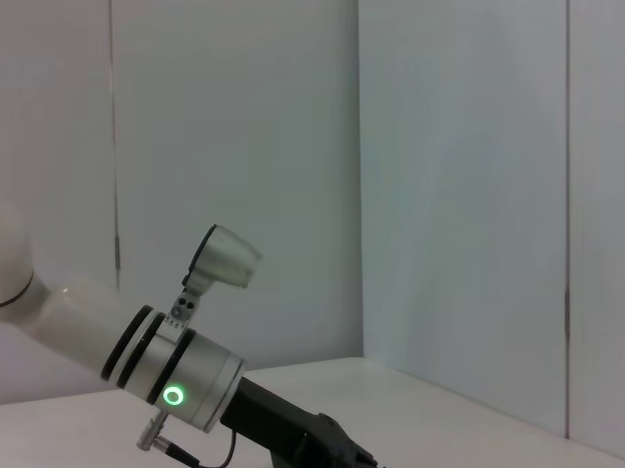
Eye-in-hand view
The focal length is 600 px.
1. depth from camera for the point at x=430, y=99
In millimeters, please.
~737 millimeters
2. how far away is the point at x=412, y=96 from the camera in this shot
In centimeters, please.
~76.8 centimeters
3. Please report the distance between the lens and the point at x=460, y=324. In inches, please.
~27.9 inches
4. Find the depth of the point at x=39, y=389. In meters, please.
~0.727 meters
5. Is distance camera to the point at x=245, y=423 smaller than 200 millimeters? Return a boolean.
false
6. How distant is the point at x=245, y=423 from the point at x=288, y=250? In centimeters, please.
~49.1 centimeters
